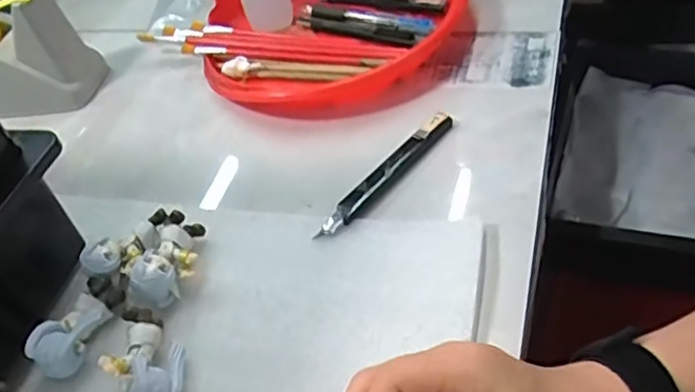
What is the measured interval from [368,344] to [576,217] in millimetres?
379

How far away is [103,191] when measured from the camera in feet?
1.628

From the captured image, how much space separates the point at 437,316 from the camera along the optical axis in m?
0.364

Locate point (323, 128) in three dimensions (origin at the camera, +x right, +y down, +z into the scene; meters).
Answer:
(-0.019, -0.054, 0.513)

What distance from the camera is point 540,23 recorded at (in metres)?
0.552

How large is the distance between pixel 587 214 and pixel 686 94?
22.2 cm

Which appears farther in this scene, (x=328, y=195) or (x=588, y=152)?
(x=588, y=152)

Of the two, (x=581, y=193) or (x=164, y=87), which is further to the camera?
(x=581, y=193)

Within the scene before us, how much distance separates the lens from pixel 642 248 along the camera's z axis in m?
0.586

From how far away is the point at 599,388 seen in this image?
0.288 metres

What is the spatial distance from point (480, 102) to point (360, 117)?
94 mm

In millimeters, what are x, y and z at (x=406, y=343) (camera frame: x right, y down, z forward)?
(33, 82, 357)

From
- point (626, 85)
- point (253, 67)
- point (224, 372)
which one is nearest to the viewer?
point (224, 372)

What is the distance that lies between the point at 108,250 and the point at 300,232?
0.407 feet

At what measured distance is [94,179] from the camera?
505 millimetres

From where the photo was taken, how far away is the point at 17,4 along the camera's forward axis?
1.765 feet

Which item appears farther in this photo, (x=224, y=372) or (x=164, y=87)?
(x=164, y=87)

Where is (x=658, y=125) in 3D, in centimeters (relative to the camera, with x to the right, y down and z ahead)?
(35.4, -8.0, 73.1)

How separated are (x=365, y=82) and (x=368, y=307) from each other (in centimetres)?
19.9

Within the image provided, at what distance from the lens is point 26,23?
0.549 metres

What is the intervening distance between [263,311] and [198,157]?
0.172m

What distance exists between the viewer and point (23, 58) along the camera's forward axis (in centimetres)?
57.1

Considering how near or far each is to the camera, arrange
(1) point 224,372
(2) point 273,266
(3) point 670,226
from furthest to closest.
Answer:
(3) point 670,226 > (2) point 273,266 > (1) point 224,372
